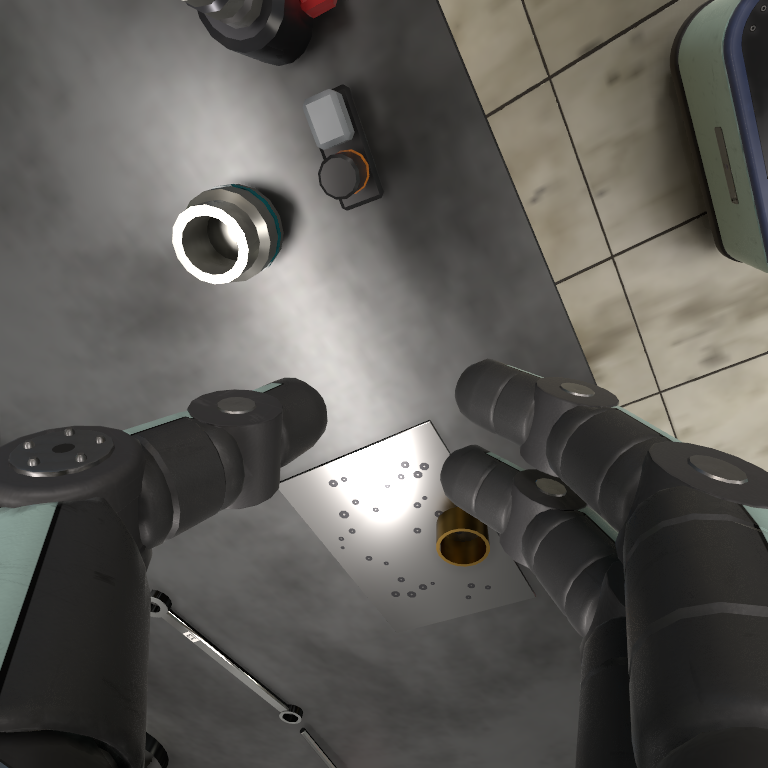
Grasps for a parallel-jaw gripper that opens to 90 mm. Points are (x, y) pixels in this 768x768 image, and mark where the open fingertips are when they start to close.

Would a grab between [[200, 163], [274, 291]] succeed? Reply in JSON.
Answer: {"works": true}

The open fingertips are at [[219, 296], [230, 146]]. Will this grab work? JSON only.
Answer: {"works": true}

